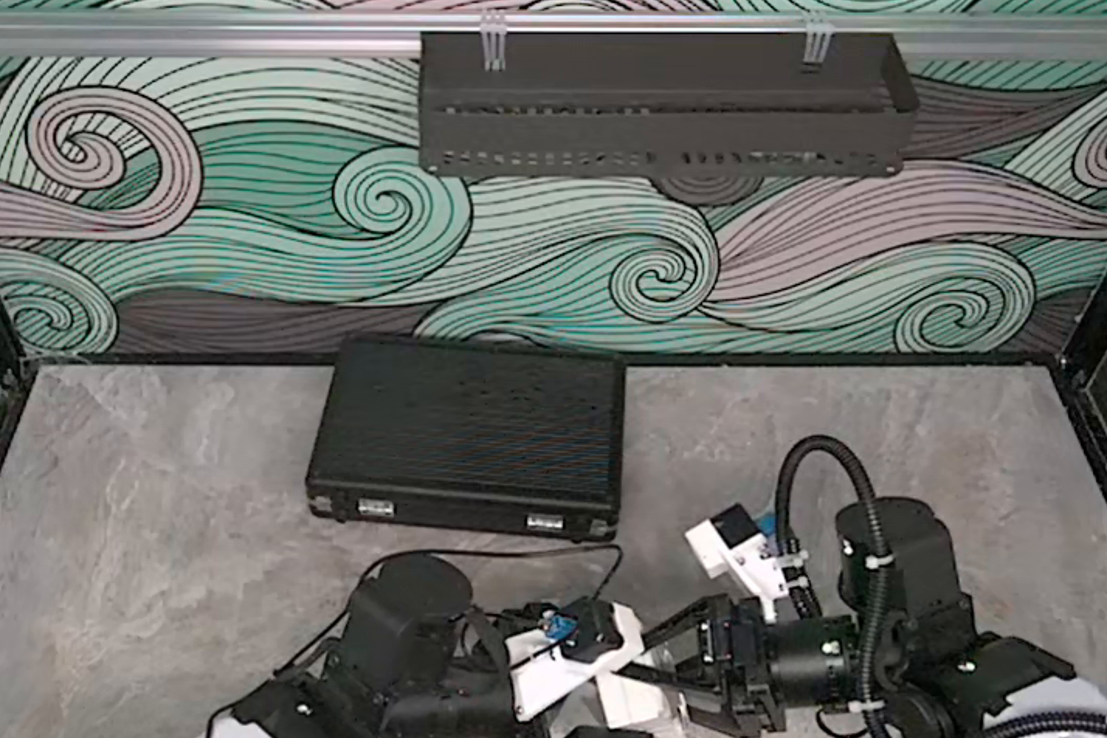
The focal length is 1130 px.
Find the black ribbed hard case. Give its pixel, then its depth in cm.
(484, 433), 116.7 cm
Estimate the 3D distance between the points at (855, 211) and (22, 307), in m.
0.886
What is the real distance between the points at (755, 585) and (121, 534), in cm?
63.4
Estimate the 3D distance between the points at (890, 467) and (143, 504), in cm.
75.2
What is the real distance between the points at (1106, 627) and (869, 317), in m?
0.405
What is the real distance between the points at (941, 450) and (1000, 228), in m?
0.240
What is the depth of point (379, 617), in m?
0.624
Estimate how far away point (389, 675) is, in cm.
63.9
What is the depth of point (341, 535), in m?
1.090
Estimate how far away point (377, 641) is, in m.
0.629
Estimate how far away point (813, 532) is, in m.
1.088
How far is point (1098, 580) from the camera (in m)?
1.057
